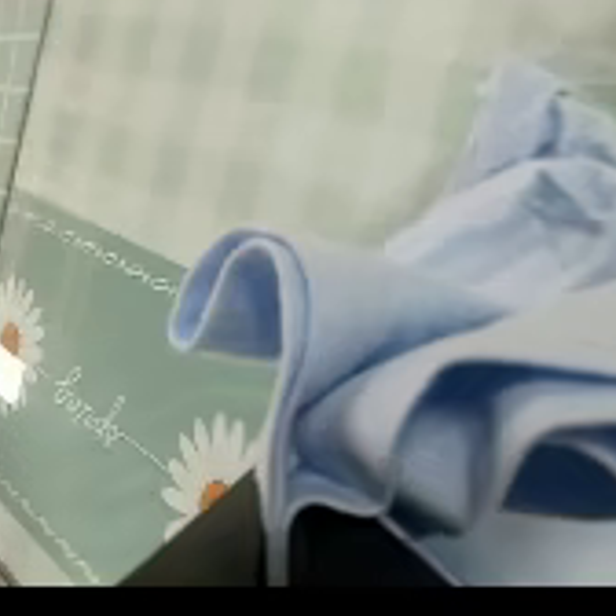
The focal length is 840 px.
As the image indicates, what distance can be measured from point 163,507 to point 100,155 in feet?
0.955

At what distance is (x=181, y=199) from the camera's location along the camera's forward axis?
23.43 inches

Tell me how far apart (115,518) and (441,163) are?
361 millimetres

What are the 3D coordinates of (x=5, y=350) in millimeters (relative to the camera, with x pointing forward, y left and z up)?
(774, 283, -39)

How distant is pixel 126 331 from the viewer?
2.068 ft

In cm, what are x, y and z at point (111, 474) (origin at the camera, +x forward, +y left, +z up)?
(62.5, 14.8, -12.6)

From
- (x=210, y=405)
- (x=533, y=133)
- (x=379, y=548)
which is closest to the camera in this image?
(x=379, y=548)

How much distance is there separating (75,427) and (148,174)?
0.697 ft

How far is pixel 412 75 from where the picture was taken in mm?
453

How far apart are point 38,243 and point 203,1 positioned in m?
0.275

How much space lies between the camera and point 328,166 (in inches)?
19.38

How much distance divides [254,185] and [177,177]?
0.286 ft

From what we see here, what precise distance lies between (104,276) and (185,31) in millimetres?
197

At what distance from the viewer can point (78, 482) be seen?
656 millimetres

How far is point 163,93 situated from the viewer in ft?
2.044

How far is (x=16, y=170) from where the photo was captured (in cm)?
79.0

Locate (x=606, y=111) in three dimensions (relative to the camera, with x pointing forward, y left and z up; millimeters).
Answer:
(375, -130, 86)

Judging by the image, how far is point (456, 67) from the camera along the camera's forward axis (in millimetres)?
433

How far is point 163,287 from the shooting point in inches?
23.69

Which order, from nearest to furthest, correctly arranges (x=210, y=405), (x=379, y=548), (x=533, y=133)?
(x=379, y=548)
(x=533, y=133)
(x=210, y=405)

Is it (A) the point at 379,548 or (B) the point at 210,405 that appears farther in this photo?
(B) the point at 210,405

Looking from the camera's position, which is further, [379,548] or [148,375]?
[148,375]

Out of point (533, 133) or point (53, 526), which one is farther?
point (53, 526)
